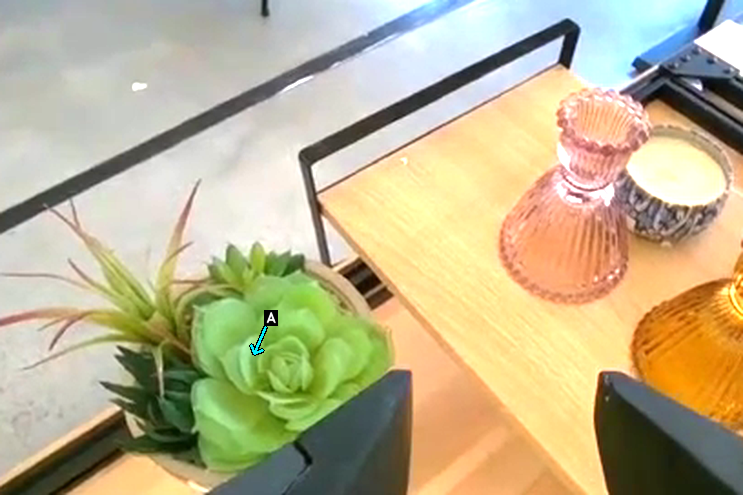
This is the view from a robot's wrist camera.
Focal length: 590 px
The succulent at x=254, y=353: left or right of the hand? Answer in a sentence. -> Relative to the gripper, the succulent at x=254, y=353 is on the left.
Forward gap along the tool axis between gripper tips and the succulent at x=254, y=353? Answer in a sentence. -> The approach depth from the fingertips to the succulent at x=254, y=353 is about 146 mm.
